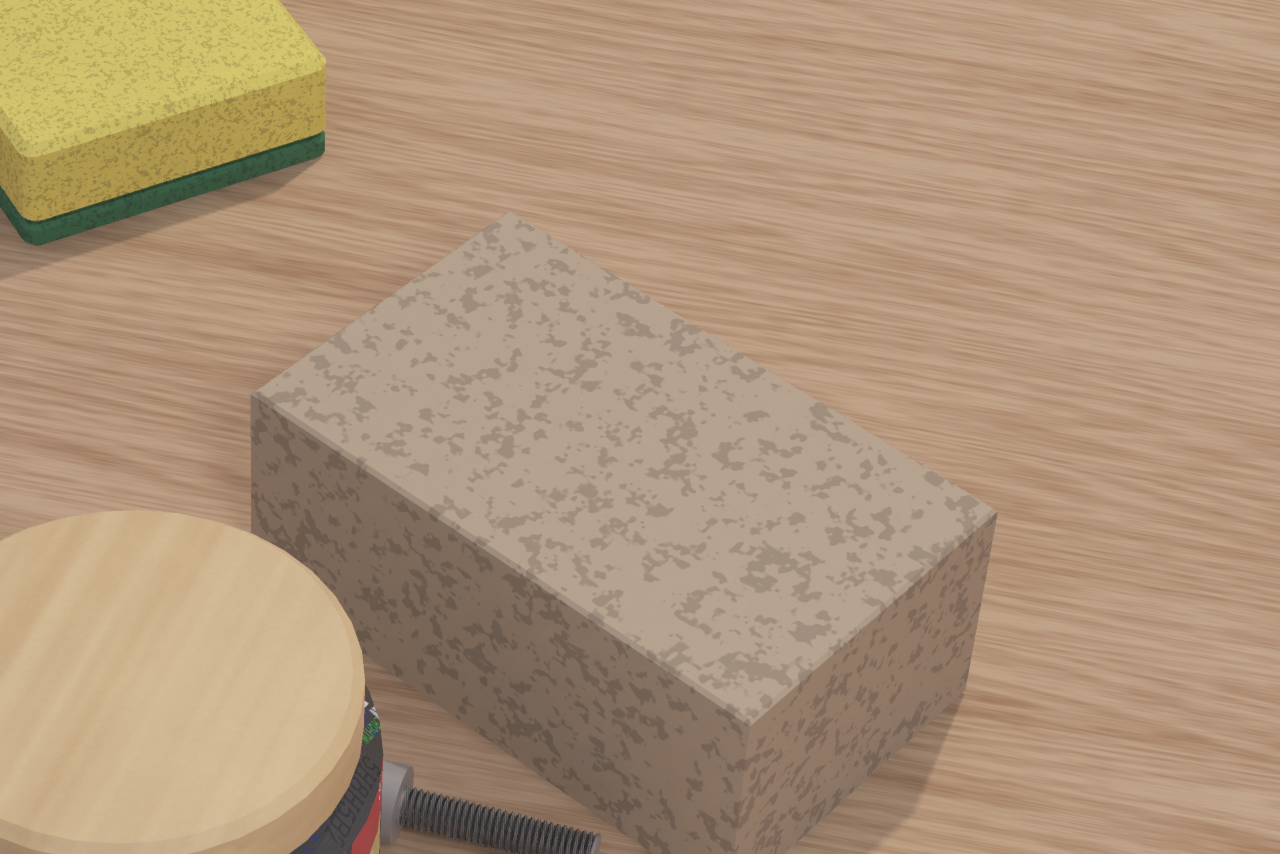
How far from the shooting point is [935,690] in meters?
0.783

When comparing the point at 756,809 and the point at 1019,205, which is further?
the point at 1019,205

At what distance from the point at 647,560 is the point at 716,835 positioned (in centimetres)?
5.2

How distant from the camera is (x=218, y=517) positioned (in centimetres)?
81.8

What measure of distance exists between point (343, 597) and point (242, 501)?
1.81 inches

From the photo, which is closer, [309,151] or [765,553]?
[765,553]

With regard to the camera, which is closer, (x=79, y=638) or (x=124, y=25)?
(x=79, y=638)

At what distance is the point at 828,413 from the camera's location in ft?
2.547

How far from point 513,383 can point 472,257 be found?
37 mm

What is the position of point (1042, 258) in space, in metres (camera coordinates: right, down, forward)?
(0.090, -0.038, 0.893)

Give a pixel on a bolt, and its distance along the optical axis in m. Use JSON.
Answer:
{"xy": [471, 820], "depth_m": 0.751}

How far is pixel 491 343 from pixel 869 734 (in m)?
0.106

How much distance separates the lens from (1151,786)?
2.566 ft

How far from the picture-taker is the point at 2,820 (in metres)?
0.634

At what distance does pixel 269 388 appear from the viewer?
0.771 metres

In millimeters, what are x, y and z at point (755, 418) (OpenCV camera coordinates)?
(22, -2, 774)

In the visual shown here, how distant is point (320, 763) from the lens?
0.648 metres

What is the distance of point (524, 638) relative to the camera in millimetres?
751
